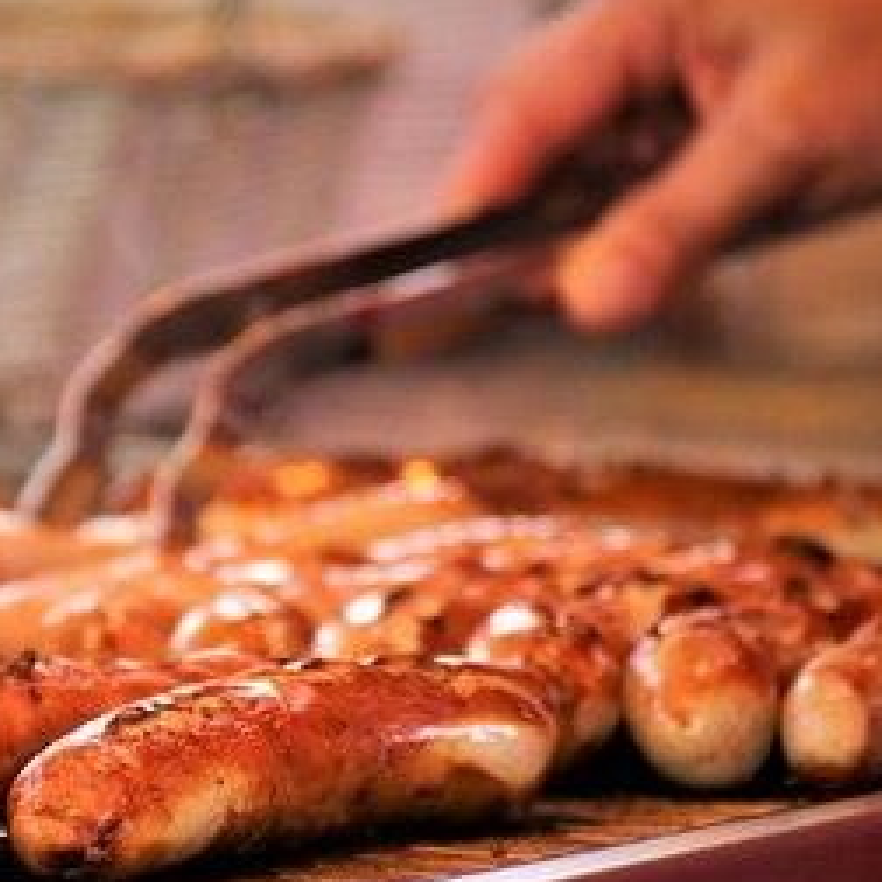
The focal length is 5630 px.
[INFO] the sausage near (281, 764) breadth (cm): 3
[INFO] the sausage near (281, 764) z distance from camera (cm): 111
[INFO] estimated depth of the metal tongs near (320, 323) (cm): 143
